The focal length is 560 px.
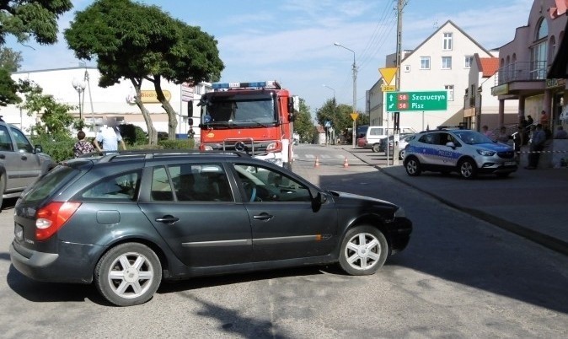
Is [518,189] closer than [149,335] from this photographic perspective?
No

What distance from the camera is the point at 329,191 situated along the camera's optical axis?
21.8ft

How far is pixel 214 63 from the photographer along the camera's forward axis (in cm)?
2812

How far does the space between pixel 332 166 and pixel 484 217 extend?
16.3 metres

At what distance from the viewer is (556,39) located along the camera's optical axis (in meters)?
27.8

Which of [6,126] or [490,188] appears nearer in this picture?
[6,126]

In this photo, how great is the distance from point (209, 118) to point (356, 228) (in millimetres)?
8404

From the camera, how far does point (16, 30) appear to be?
18703 mm

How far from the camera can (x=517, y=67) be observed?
3198 cm

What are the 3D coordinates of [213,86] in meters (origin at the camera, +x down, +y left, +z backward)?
(-2.18, 1.85, -14.73)

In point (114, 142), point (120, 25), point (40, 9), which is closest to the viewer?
point (114, 142)

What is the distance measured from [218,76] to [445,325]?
991 inches

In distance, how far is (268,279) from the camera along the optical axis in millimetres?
6438

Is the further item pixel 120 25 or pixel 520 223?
pixel 120 25

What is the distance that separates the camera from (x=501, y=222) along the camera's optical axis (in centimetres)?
1013

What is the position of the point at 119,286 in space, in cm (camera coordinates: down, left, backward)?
(114, 161, -546)

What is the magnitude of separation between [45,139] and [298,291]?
14628mm

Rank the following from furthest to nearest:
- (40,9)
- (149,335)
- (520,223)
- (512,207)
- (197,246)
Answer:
(40,9), (512,207), (520,223), (197,246), (149,335)

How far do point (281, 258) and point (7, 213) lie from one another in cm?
783

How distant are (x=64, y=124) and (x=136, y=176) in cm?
2548

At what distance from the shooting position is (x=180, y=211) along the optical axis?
223 inches

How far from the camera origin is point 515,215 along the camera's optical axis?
10578mm

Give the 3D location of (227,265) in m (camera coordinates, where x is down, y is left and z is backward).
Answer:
(1.00, 0.60, -5.87)
